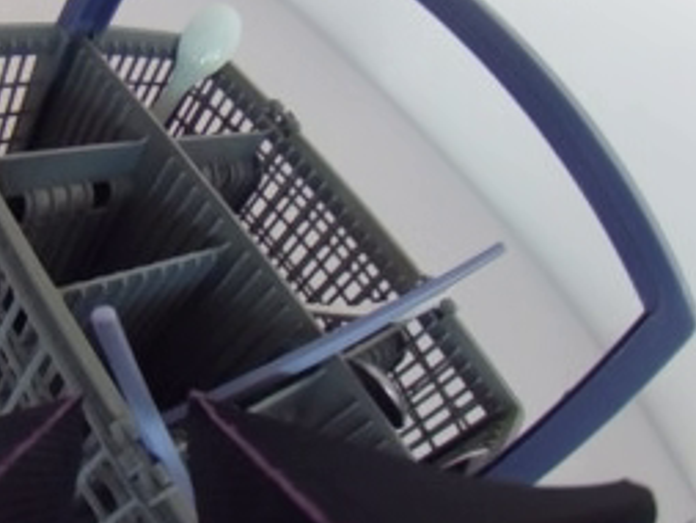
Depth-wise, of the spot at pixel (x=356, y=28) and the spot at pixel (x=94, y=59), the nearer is the spot at pixel (x=94, y=59).
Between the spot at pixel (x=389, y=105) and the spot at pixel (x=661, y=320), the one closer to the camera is the spot at pixel (x=661, y=320).
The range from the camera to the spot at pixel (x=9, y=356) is 0.158 m.
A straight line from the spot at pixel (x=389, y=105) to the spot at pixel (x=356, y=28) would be 0.118 m long.
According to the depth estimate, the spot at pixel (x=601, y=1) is 0.612 m from the camera.
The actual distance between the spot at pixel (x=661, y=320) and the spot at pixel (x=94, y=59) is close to 0.210 m.
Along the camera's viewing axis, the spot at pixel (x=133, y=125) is 0.215 m out.
